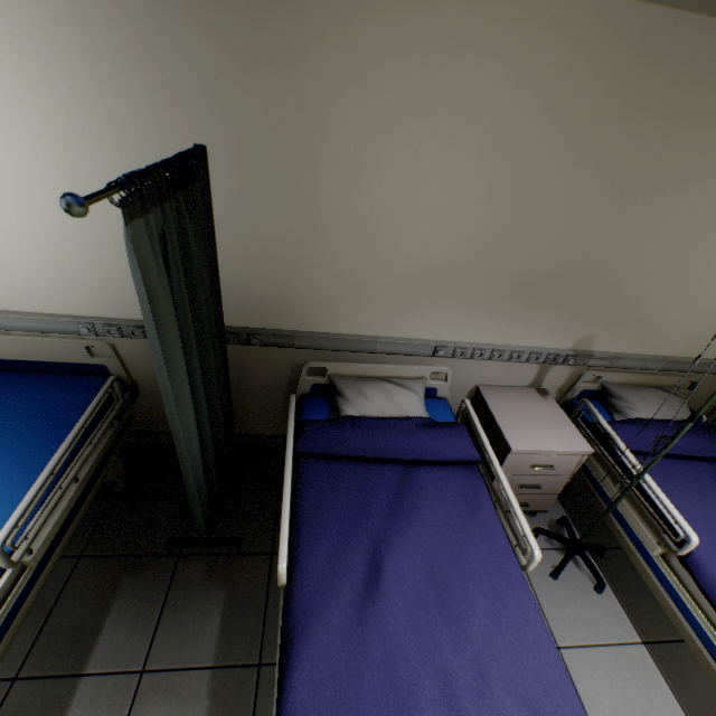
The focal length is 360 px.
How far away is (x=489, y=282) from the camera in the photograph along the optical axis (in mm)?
2045

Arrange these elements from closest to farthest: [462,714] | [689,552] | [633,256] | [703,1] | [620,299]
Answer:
[462,714] → [703,1] → [689,552] → [633,256] → [620,299]

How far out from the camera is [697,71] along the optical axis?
5.05ft

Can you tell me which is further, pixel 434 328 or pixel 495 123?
pixel 434 328

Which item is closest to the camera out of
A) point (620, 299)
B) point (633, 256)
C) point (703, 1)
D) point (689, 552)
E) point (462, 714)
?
point (462, 714)

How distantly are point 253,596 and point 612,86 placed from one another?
2937 millimetres

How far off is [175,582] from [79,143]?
2121mm

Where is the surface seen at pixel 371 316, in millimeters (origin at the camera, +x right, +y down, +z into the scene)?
(83, -248, 2113)

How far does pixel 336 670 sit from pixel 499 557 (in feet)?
2.59

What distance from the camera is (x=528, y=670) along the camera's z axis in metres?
1.24

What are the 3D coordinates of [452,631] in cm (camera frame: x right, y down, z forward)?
(34, 99, 130)

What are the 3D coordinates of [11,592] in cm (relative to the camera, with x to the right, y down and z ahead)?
(-133, 90, 137)

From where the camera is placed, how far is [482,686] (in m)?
1.19

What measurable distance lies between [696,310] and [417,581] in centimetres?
240

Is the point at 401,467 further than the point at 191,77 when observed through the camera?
Yes

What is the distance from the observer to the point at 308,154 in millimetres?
1607

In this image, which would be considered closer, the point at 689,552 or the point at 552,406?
the point at 689,552

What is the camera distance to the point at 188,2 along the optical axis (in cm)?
130

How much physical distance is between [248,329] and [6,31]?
144 cm

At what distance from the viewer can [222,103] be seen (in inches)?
58.1

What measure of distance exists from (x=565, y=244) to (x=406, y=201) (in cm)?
92

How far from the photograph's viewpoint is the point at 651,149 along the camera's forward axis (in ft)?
5.59

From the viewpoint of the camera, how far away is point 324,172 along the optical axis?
1.65 m
